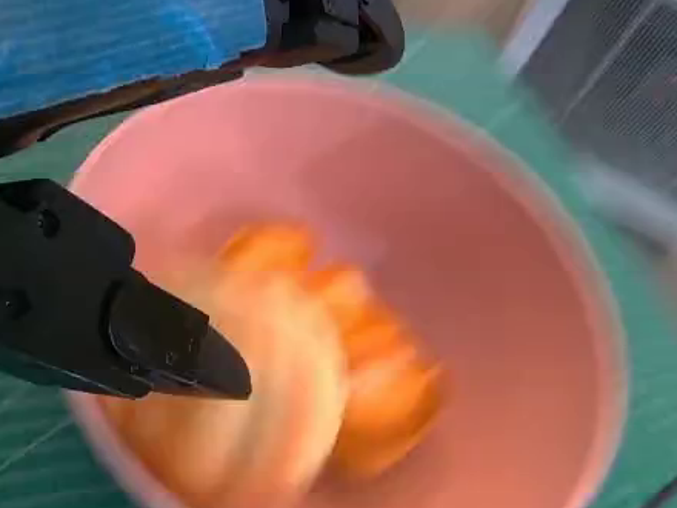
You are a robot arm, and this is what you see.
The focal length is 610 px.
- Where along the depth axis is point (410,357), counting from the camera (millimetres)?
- 236mm.
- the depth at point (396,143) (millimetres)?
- 269mm.
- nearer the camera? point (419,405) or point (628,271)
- Point (419,405).
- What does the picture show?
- A black gripper reaches over a round pink container holding blurry orange and beige items, on a green surface.
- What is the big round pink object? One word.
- Bowl
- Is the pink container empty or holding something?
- Holding something
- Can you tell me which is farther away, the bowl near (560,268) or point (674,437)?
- Point (674,437).
